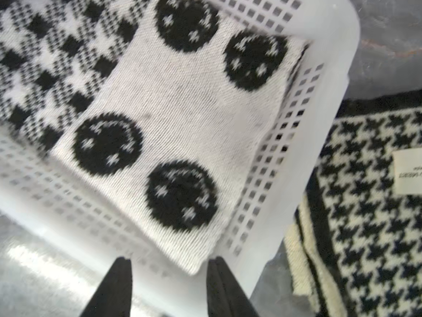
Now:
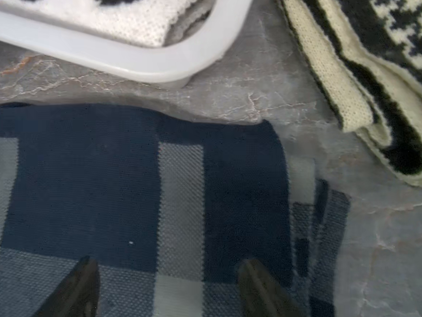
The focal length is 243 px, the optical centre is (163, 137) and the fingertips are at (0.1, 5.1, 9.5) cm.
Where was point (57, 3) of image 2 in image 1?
[113, 190]
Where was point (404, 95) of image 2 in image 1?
[331, 294]
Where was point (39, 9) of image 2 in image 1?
[93, 185]
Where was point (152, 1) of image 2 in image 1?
[192, 241]
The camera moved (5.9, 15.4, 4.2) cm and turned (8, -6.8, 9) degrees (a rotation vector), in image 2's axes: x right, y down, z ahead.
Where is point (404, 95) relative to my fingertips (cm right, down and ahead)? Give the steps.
Match in image 1: (331, 294)
Lens distortion: small, but non-square pixels can throw off triangulation
Depth ≈ 13.4 cm
Right of the camera = (x − centre x) × depth / focal length = (404 − 163) × 13.4 / 243 = 13.3 cm
Down from the camera = (y − centre y) × depth / focal length = (95 − 137) × 13.4 / 243 = -2.3 cm
From the fingertips = (right, down, depth) − fingertips = (13.3, -2.3, 13.4) − (0.1, 5.1, 9.5) = (13.2, -7.4, 3.9) cm
Is that point where the fingertips would close? no
